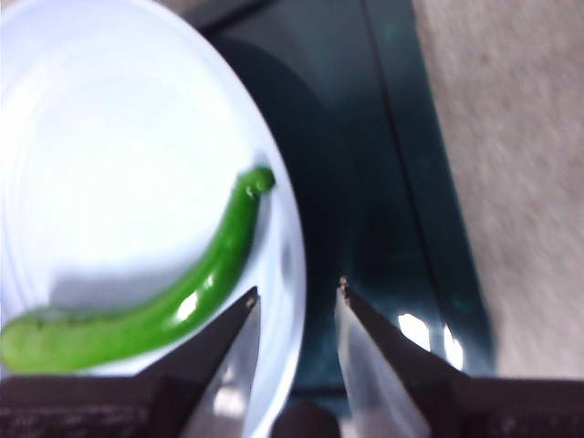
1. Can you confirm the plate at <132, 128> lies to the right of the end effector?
no
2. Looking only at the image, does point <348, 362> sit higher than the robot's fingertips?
no
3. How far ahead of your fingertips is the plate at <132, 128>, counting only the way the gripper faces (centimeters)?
7.3
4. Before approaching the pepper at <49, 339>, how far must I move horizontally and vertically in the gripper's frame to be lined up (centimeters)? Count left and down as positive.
10.4, 3.6
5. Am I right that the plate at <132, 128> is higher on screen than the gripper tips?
yes
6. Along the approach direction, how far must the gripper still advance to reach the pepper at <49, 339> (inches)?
1.4
